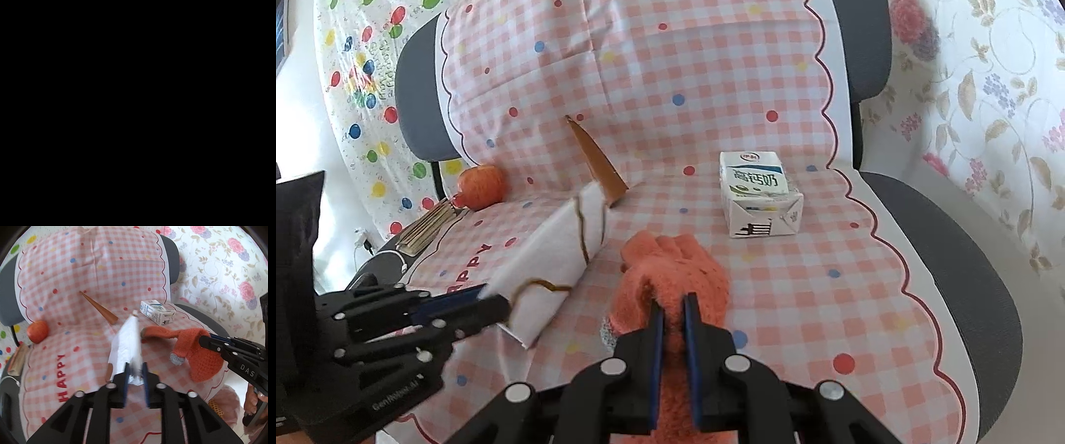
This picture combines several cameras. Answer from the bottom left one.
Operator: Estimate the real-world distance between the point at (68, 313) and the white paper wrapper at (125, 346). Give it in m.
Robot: 0.25 m
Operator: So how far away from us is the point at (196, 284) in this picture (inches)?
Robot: 19 in
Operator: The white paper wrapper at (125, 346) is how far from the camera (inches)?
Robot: 5 in
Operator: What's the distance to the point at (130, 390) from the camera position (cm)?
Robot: 14 cm
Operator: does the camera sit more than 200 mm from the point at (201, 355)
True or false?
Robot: false
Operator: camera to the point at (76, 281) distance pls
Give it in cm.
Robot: 22 cm
